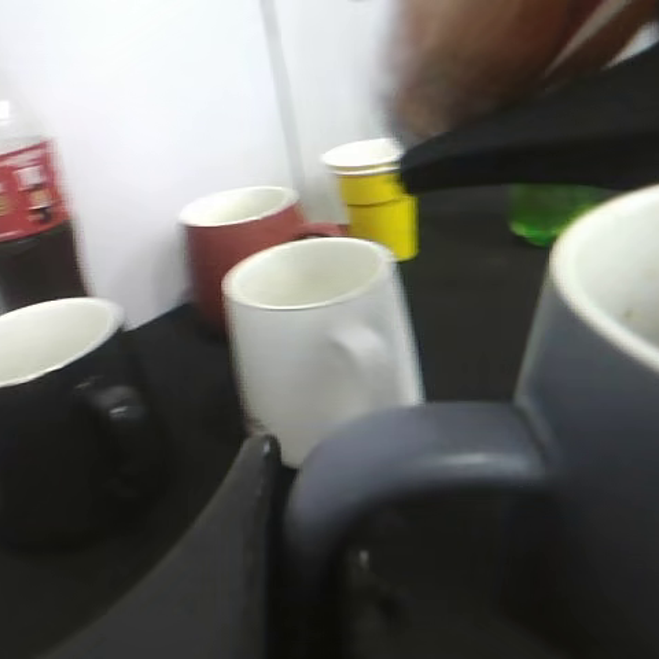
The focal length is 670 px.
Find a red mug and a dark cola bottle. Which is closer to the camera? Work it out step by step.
Red mug: pixel (247, 234), depth ≈ 42.6 cm
Dark cola bottle: pixel (0, 206), depth ≈ 35.9 cm
Comparison: 35.9 < 42.6
Closer: dark cola bottle
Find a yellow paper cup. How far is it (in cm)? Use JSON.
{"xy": [371, 192], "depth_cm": 51.3}
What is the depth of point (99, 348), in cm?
28.7
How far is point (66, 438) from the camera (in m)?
0.28
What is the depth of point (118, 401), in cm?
26.9
